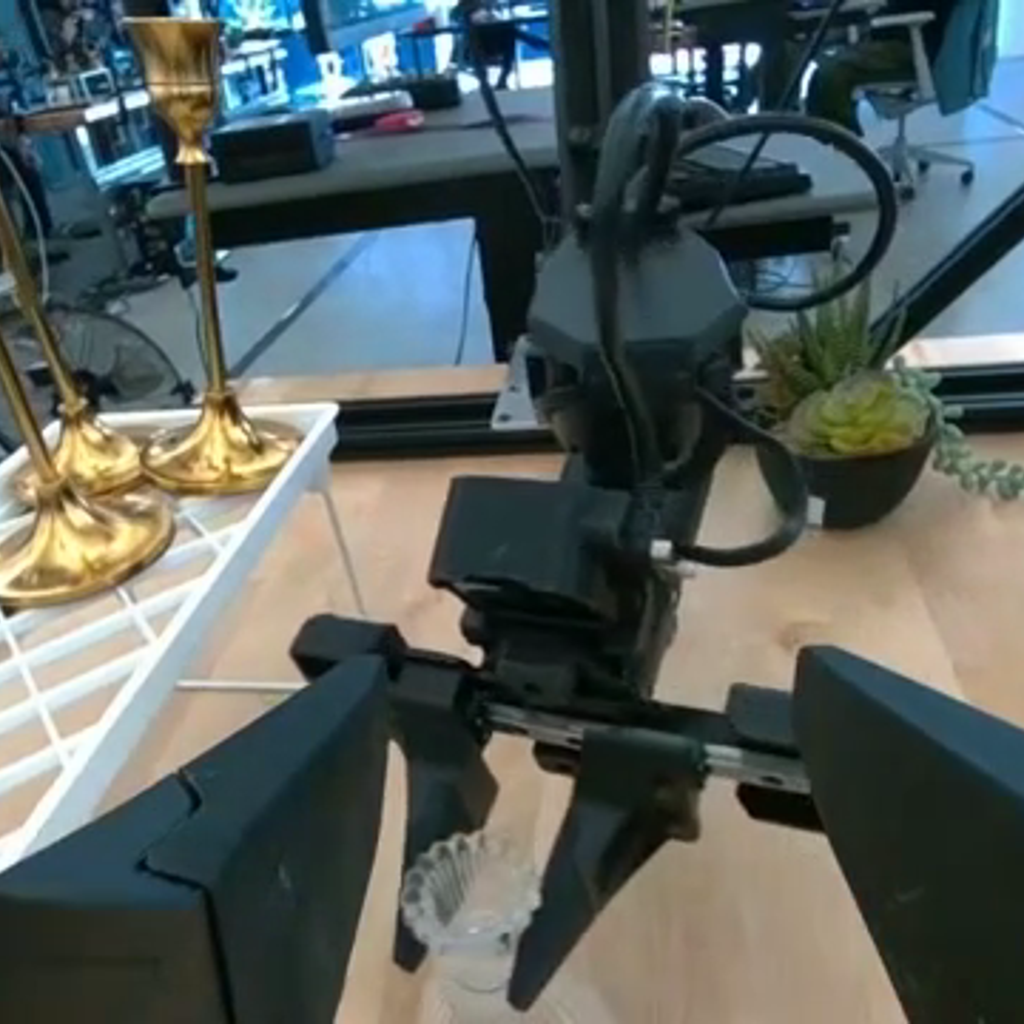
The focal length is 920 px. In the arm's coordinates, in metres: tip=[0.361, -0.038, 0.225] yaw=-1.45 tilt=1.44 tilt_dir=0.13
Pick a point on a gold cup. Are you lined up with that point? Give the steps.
Gold cup: pixel (217, 456)
Where the gripper would land if lowered vertically: below the image
Gap right in the image ~ -0.124 m
Gap up in the image ~ 0.236 m
Image right, in the arm's axes = (cos(yaw), sin(yaw)) = (cos(-1.45), sin(-1.45)) = (0.121, -0.993)
Image up, in the arm's axes = (-sin(yaw), cos(yaw)) = (0.993, 0.121)
Move = gap right * image right + gap up * image up = -0.124 * (0.121, -0.993) + 0.236 * (0.993, 0.121) = (0.219, 0.152) m
Goal = tip + move = (0.361, -0.038) + (0.219, 0.152) = (0.580, 0.114) m
Length of the move = sqrt(0.219**2 + 0.152**2) = 0.267 m
Lined up (within 0.02 m)? 0.267 >= 0.02, so no
